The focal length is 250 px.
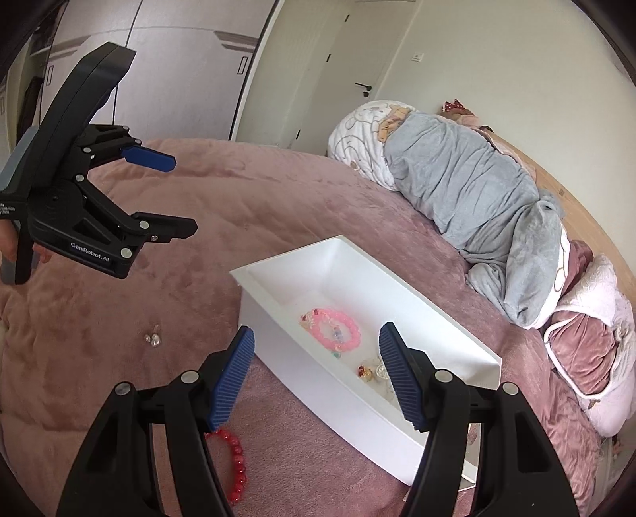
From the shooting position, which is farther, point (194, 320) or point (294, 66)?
point (294, 66)

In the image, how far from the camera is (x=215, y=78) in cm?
117.9

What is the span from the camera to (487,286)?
560 millimetres

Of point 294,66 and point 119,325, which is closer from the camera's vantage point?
point 119,325

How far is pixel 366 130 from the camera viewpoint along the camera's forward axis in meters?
0.830

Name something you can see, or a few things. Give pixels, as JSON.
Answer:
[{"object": "pink bracelet", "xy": [334, 328]}]

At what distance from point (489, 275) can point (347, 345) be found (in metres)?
0.515

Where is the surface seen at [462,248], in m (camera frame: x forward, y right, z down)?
(0.744, 0.503, -0.055)

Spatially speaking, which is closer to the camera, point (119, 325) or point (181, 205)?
point (119, 325)

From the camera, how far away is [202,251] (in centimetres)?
34.0

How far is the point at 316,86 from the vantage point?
2046mm

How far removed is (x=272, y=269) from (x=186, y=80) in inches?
65.12

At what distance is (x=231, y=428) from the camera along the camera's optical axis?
18.2 centimetres

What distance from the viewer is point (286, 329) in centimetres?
18.4

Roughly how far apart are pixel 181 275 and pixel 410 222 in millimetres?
689

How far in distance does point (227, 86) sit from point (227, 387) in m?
1.842

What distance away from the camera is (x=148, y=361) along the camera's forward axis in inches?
7.75

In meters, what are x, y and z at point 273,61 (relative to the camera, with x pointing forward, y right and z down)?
(1.663, -0.411, -1.886)
